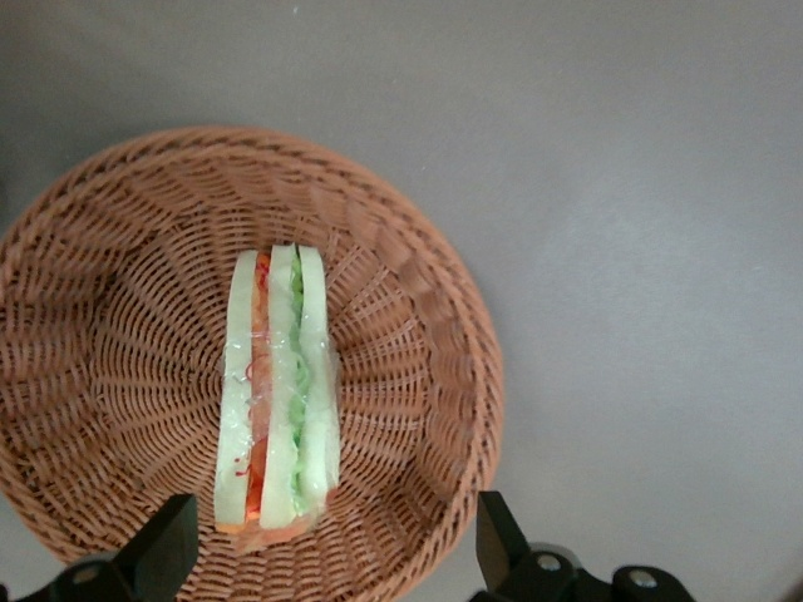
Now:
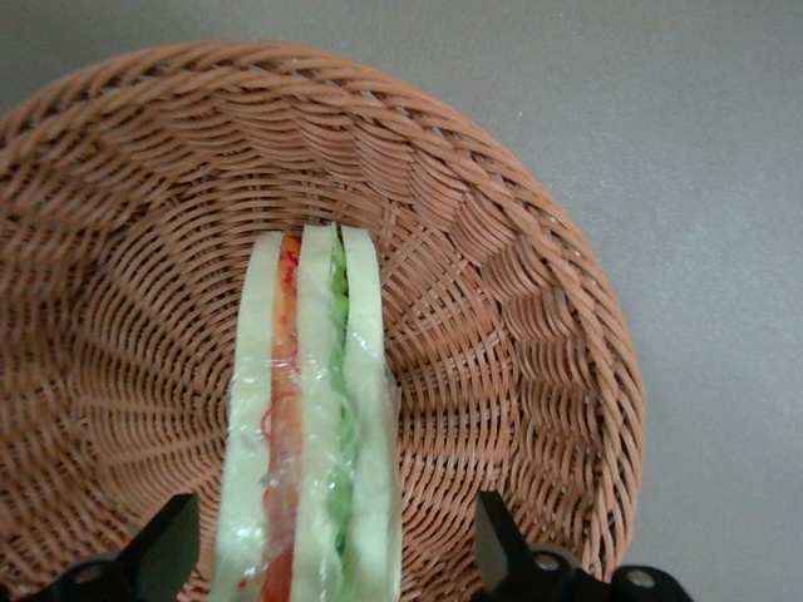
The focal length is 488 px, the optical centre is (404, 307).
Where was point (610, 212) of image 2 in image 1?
[488, 235]
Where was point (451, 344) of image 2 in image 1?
[378, 329]
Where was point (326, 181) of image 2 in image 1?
[288, 214]
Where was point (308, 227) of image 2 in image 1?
[275, 247]
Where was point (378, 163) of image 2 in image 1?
[323, 203]
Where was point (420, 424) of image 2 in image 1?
[358, 388]
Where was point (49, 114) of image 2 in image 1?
[98, 171]
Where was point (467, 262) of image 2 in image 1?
[388, 271]
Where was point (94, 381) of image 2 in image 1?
[111, 364]
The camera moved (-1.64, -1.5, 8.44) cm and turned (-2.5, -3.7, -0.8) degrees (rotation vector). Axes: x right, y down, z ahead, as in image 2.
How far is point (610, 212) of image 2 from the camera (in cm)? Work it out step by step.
Match in image 1: (488, 235)
Lens distortion: small
With the camera's turn undone = (488, 235) rotated by (2.5, 3.7, 0.8) degrees = (523, 213)
Shift in x = 523 - 610 = -87 px
Pixels from centre = 523 - 404 = 119 px
Depth = (focal length · move right - pixels from centre · move ahead) / shift = (488 · (-1.64) - 119 · 8.44) / (-87) = (-800.32 - 1004.36) / (-87) = -1804.68 / (-87) = 20.7 cm
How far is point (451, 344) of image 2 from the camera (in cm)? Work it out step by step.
Match in image 1: (378, 329)
Lens distortion: small
With the camera's turn undone = (378, 329) rotated by (2.5, 3.7, 0.8) degrees = (409, 308)
Shift in x = 409 - 451 = -42 px
Pixels from centre = 409 - 404 = 5 px
Depth = (focal length · move right - pixels from centre · move ahead) / shift = (488 · (-1.64) - 5 · 8.44) / (-42) = (-800.32 - 42.2) / (-42) = -842.52 / (-42) = 20.1 cm
